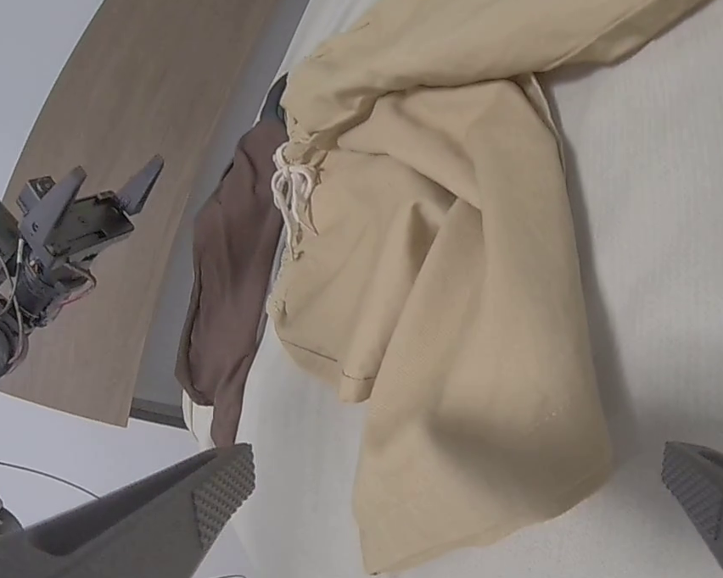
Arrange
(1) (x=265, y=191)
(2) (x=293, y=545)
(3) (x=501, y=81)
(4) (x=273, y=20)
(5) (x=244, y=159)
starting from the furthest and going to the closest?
(4) (x=273, y=20)
(5) (x=244, y=159)
(1) (x=265, y=191)
(2) (x=293, y=545)
(3) (x=501, y=81)

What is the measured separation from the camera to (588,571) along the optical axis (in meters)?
0.11

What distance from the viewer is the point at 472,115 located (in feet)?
0.68

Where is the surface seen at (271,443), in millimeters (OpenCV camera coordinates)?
(-82, 137, 390)

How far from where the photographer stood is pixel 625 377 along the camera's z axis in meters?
0.12

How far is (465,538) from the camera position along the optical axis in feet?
0.46

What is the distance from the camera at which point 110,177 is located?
90.7cm

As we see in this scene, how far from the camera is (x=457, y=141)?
0.21 m

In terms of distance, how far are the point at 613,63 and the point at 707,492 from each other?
0.527 feet

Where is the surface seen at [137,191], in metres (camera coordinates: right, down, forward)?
(-0.225, -0.090, 0.419)

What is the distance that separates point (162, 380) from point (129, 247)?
292mm

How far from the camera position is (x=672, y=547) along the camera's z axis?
0.09 metres

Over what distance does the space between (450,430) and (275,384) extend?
292mm

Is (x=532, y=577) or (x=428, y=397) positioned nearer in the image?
(x=532, y=577)

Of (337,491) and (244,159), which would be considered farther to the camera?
(244,159)

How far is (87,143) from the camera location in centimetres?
88.6

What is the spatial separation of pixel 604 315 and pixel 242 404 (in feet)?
1.48

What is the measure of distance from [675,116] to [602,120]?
0.03 metres

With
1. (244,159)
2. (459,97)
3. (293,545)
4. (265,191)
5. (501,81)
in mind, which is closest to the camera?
(501,81)

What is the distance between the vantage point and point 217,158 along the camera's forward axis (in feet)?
3.35

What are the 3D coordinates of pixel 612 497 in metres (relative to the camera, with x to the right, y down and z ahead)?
(0.072, 0.066, 0.114)

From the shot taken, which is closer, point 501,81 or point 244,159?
point 501,81

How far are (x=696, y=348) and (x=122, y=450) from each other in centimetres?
106.4
